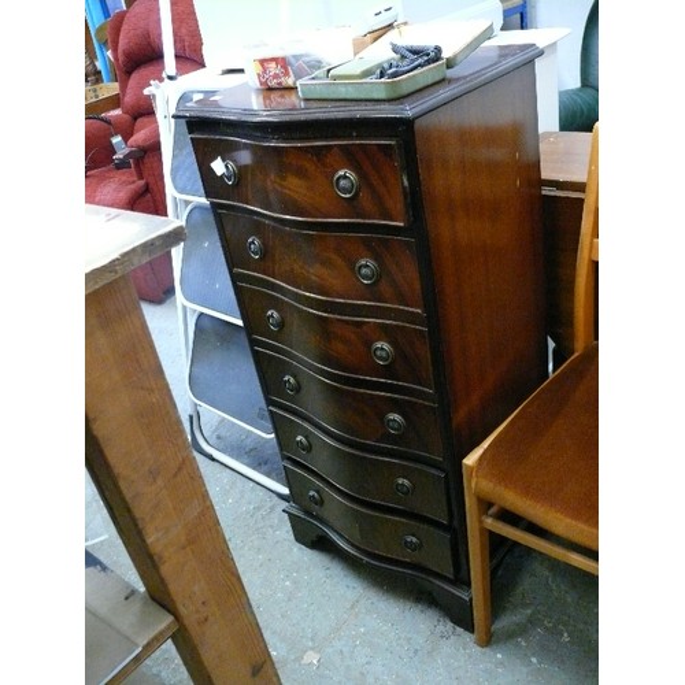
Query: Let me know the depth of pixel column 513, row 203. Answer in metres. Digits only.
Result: 1.94
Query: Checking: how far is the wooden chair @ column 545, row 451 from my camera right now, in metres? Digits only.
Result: 1.89
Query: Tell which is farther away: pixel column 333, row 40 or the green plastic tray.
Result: pixel column 333, row 40
